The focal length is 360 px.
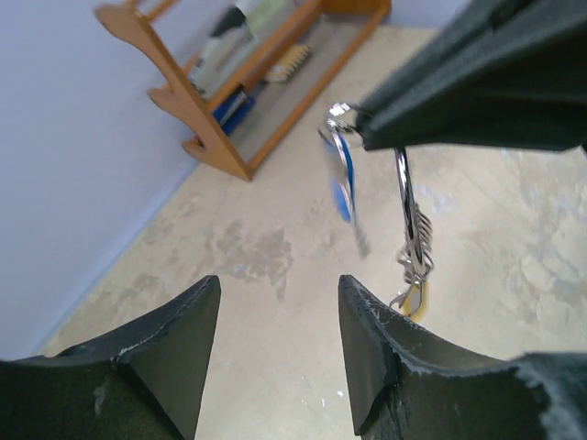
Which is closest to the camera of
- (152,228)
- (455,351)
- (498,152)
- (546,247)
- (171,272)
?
(455,351)

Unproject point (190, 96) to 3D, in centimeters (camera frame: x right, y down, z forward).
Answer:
(-14.5, -17.1, 47.9)

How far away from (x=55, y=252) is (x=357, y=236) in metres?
0.511

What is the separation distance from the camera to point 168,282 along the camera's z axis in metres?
0.578

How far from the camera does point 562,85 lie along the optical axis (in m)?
0.109

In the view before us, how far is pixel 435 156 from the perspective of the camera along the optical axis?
1.698 ft

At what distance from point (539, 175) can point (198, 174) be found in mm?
561

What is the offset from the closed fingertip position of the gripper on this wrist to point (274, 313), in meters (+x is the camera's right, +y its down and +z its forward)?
(-0.023, 0.096, 0.332)

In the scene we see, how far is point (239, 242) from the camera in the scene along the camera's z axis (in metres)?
0.567

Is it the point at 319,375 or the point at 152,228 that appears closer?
the point at 319,375

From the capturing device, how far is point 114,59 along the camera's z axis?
570mm

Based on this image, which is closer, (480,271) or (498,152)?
(480,271)

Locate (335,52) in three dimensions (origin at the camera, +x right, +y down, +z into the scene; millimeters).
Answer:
(78, -357, 743)

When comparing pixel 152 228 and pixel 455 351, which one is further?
pixel 152 228

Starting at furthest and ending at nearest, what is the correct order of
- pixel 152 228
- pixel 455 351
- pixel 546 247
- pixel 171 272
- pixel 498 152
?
pixel 152 228 > pixel 171 272 > pixel 498 152 > pixel 546 247 > pixel 455 351

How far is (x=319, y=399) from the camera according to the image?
1.323 ft

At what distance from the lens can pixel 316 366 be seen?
424mm

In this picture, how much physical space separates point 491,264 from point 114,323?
561mm

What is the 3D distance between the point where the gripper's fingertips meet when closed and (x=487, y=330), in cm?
32.5

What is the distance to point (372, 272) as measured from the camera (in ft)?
1.506

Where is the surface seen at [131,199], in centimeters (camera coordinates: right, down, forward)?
(-31.6, -4.5, 67.3)

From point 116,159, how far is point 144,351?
25.29 inches

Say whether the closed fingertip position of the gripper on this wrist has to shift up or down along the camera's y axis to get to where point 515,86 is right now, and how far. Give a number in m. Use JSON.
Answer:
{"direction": "up", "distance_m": 0.067}

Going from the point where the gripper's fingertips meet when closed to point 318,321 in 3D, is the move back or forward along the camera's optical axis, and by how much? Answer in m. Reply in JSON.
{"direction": "forward", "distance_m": 0.304}

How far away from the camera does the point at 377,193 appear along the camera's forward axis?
521 mm

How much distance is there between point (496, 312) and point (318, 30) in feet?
2.318

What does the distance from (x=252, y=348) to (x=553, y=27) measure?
0.450 m
